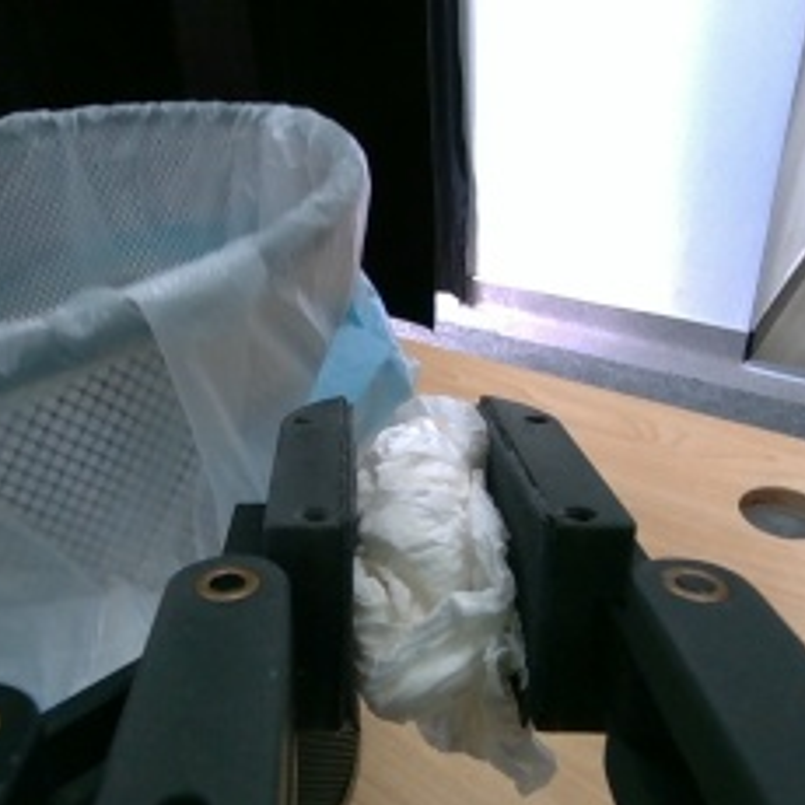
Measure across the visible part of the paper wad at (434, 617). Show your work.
Real size ≈ 4.4 cm
Endpoints: (395, 423), (463, 755)
Apparent size = sqrt((463 - 395)^2 + (755 - 423)^2) = 339 px
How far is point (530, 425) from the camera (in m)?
0.099
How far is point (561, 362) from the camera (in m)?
1.886
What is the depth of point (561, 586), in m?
0.076
